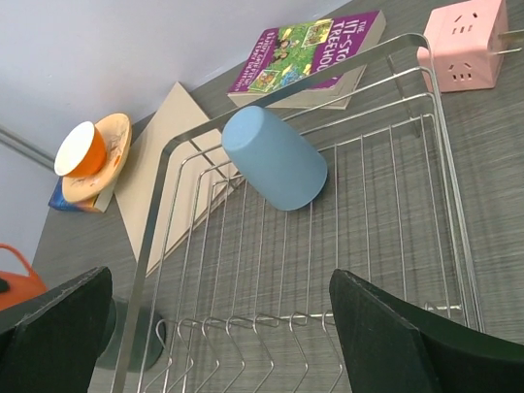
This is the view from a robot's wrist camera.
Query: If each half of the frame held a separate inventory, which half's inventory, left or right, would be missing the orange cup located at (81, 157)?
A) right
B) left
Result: A
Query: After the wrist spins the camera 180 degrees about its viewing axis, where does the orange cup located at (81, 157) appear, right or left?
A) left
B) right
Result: B
